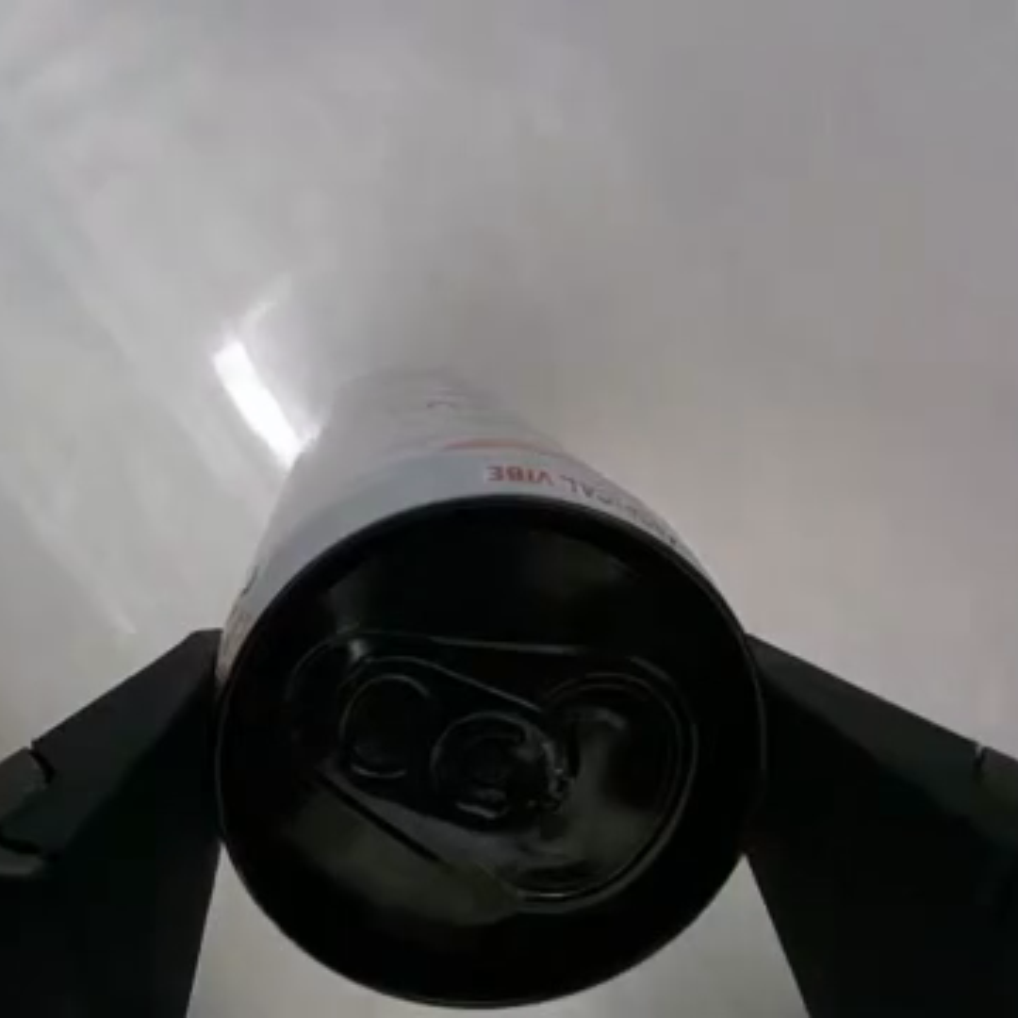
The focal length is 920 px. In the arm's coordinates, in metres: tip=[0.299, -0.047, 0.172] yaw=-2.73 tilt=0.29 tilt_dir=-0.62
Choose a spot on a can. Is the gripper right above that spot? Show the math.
Can: pixel (490, 747)
Going straight down, the gripper lands at: (474, 677)
Gap right in the picture ≈ 0.003 m
Gap up in the picture ≈ 0.001 m
Picture right, in the arm's axes = (cos(yaw), sin(yaw)) = (cos(-2.73), sin(-2.73)) = (-0.916, -0.400)
Picture up, in the arm's axes = (-sin(yaw), cos(yaw)) = (0.400, -0.916)
Move = gap right * picture right + gap up * picture up = 0.003 * (-0.916, -0.400) + 0.001 * (0.400, -0.916) = (-0.002, -0.002) m
New position = tip + move = (0.299, -0.047) + (-0.002, -0.002) = (0.297, -0.049) m
Distance to move = sqrt((-0.002)^2 + (-0.002)^2) = 0.003 m
Lined up (within 0.02 m)? 0.003 < 0.02, so yes
